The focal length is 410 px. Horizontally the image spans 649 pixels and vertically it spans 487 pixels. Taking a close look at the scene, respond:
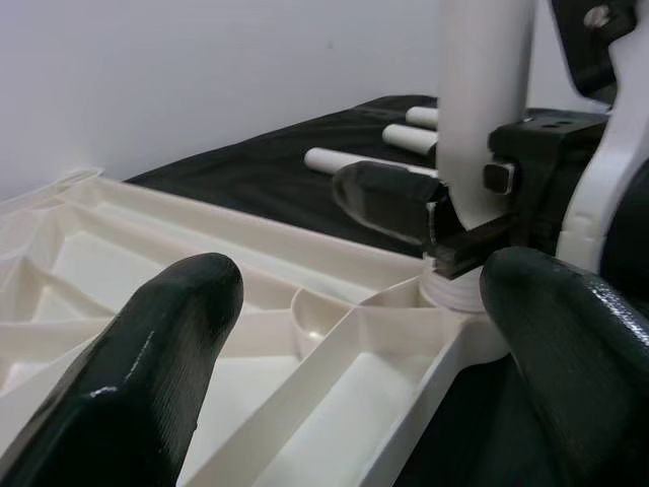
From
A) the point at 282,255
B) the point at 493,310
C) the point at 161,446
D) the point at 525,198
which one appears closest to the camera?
the point at 161,446

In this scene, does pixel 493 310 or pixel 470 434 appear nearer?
pixel 493 310

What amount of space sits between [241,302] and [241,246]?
0.208 metres

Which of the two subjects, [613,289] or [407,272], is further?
[407,272]

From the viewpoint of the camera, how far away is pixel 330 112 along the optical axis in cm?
76.7

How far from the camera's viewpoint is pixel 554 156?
12.4 cm

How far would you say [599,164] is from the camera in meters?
0.113

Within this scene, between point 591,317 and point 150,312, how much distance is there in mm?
73

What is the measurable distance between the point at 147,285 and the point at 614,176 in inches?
4.72

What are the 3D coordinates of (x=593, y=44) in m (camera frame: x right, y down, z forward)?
(0.081, -0.060, 0.122)

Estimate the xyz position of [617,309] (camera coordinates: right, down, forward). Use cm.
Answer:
(4.7, 1.1, 6.5)

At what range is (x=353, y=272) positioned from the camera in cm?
24.9

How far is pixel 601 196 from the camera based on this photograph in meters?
0.112

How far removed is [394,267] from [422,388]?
7.6cm

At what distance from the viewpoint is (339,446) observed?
6.83 inches

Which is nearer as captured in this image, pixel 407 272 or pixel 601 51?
pixel 601 51

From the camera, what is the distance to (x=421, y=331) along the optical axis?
19.9 cm

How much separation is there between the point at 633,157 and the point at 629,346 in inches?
2.79

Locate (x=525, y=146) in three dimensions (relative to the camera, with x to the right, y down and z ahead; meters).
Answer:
(0.065, -0.032, 0.132)

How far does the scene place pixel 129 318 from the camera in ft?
0.215

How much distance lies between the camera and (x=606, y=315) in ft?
0.214

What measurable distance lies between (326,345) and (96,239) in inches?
11.24

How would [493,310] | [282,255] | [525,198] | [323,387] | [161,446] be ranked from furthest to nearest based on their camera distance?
[282,255] → [323,387] → [525,198] → [493,310] → [161,446]
